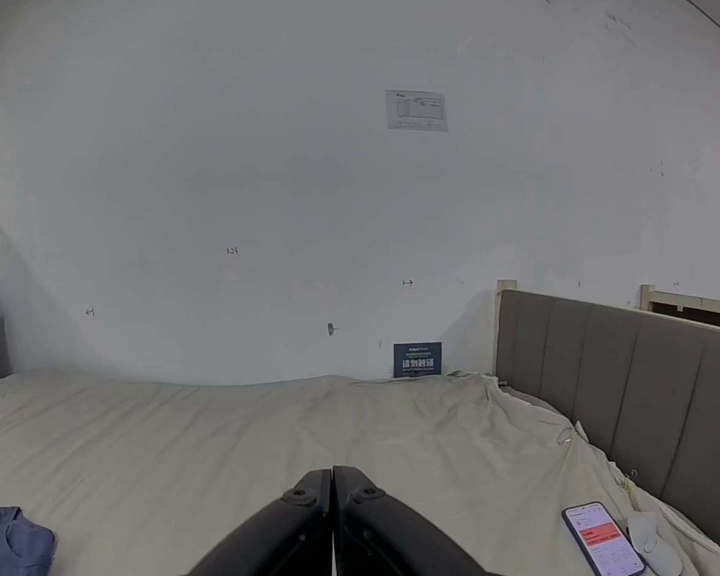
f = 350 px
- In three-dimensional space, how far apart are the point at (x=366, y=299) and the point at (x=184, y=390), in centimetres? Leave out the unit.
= 70.1
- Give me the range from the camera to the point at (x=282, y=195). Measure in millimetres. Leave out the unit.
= 1160
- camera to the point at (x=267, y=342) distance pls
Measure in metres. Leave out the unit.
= 1.183
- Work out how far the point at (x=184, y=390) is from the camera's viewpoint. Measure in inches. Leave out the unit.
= 40.7
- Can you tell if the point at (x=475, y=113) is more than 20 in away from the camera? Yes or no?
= Yes
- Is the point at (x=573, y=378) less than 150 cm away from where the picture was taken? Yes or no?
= Yes
